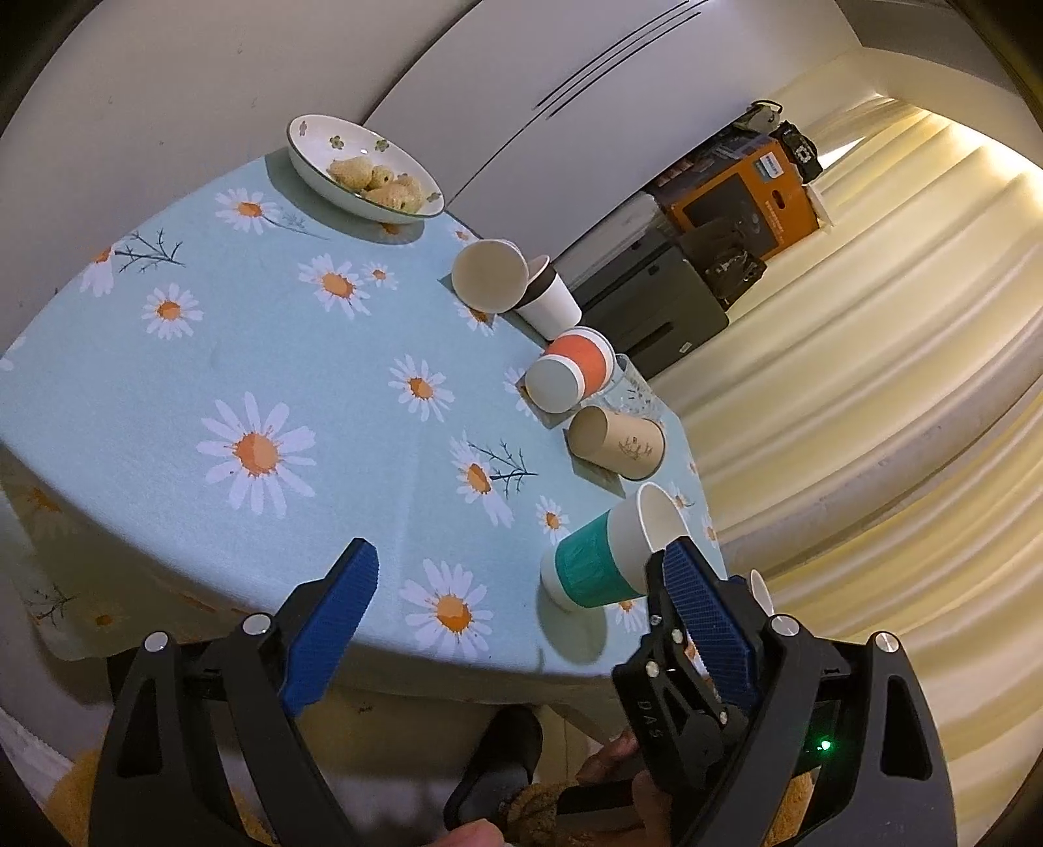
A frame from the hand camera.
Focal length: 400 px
Query: I'm curious how wide the beige mug at (x=628, y=445) is.
Result: Approximately 2.2 inches.
Query: Which sits closer to the camera, the teal-sleeved cup at (x=595, y=565) or the beige mug at (x=628, y=445), in this frame?
Result: The teal-sleeved cup is nearer.
Query: What's the depth to the bowl at (x=320, y=139)?
Result: About 12.6 inches from the camera.
